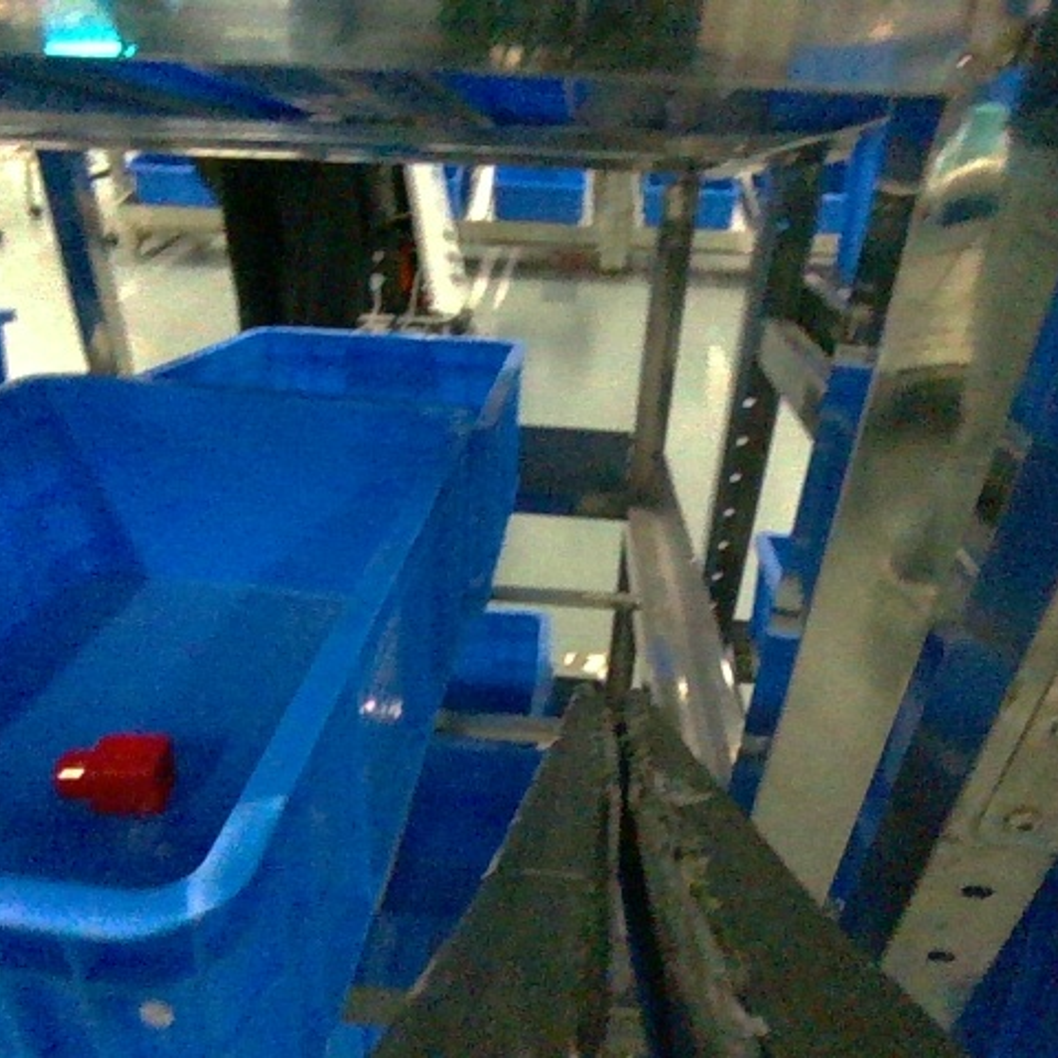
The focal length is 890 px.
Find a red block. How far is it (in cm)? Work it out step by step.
Location: (115, 776)
Edge pixels: (113, 735), (113, 816)
Apparent size = 816 − 735 = 81 px
Physical size ≈ 4.4 cm
Depth = focal length × physical size / apparent size = 890 × 4.4 / 81 = 48.3 cm
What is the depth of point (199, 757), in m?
0.53
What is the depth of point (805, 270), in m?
0.89
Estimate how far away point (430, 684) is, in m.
0.53
